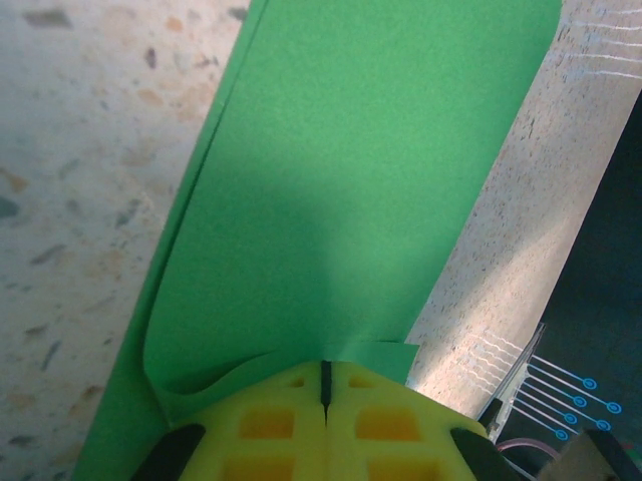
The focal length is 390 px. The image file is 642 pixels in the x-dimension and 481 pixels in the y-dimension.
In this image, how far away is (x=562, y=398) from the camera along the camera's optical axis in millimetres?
615

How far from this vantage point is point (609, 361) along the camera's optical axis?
56.6 centimetres

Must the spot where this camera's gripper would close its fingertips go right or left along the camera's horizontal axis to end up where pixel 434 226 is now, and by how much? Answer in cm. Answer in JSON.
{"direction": "right", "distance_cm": 3.3}

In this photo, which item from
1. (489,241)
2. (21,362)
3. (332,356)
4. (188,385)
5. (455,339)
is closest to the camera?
(21,362)

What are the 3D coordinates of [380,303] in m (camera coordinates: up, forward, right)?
(-0.017, 0.108, 0.017)

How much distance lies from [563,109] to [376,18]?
0.168 m

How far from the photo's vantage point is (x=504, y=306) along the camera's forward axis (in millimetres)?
266

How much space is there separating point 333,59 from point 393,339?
92mm

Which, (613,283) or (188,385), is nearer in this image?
(188,385)

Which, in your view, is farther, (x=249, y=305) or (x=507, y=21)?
(x=507, y=21)

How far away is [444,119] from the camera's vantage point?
0.095m

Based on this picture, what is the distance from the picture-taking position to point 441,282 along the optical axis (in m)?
0.145

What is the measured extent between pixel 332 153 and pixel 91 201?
0.129 feet

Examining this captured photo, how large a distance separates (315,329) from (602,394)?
0.681m

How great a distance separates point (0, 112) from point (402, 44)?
62 mm

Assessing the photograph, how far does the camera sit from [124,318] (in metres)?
0.050

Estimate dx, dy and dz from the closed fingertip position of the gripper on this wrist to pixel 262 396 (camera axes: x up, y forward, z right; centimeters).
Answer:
(0.5, -2.1, -1.2)

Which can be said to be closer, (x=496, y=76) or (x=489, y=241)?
(x=496, y=76)

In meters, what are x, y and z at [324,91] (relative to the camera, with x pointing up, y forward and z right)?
(0.023, 0.062, 0.001)

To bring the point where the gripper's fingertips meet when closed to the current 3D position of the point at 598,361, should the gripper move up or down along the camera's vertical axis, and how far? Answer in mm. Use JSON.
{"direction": "down", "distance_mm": 146}

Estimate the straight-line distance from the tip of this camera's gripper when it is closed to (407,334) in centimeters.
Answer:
5.2

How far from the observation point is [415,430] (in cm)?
6.5

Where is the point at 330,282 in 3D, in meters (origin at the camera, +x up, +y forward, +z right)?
(-0.009, 0.084, 0.002)

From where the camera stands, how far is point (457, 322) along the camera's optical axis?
18.5 cm

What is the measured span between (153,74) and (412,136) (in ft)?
0.195

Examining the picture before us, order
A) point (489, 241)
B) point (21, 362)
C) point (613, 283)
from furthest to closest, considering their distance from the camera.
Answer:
point (613, 283)
point (489, 241)
point (21, 362)

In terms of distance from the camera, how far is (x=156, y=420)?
0.202 ft
